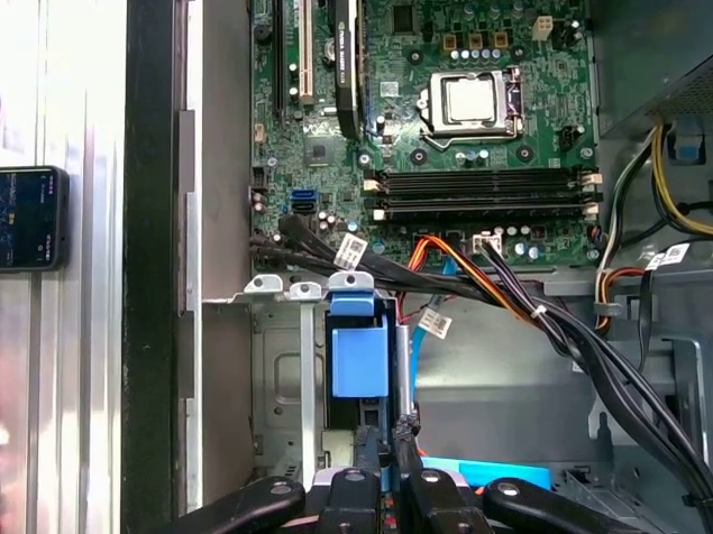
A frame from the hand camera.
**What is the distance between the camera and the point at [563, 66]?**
32.0 centimetres

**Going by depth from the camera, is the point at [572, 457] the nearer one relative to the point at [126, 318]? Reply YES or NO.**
NO

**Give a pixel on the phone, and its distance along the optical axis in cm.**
[29, 217], 33.2 centimetres

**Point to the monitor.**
This photo doesn't show any monitor.

